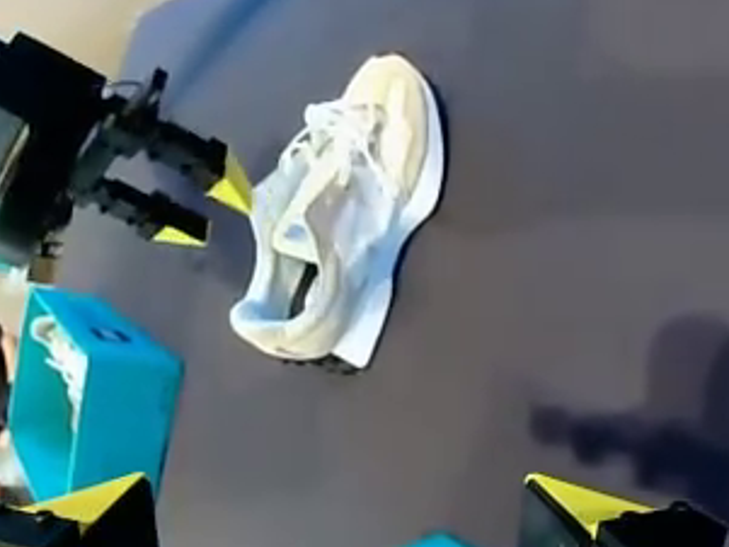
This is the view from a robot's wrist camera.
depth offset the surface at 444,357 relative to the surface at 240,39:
-30 centimeters.
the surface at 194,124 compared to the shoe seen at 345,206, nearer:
The shoe seen at 345,206.
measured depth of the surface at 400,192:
41 centimeters.
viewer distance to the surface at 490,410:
37 centimeters.
